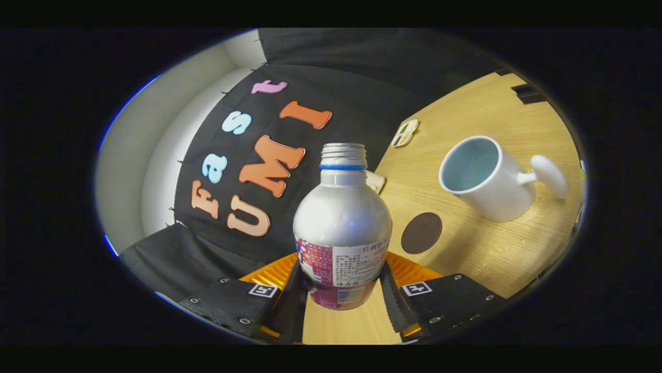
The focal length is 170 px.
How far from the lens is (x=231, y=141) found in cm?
77.0

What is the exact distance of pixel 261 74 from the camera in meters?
0.684

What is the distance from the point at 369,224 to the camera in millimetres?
87

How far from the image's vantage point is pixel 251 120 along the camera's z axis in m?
0.751

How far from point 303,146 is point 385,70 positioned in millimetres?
678

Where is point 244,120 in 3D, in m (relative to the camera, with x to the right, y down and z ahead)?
(-0.490, -0.457, 0.751)

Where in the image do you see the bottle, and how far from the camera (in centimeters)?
(341, 228), 8.4 centimeters

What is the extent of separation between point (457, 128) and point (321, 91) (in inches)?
29.24

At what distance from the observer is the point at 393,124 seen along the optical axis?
76.7 centimetres

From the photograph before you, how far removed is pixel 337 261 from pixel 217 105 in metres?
1.166

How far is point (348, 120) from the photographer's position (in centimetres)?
76.8

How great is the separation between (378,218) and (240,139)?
93.3 cm

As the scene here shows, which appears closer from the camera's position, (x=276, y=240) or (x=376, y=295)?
(x=376, y=295)

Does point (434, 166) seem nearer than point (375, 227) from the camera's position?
No

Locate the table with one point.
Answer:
[481,254]

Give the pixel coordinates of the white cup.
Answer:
[489,176]

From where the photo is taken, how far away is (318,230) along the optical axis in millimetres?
87

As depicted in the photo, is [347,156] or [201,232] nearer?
[347,156]

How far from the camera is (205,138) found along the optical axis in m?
0.757

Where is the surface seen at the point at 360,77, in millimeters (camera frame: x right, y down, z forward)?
(140, -710, 698)

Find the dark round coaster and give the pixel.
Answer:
(421, 232)
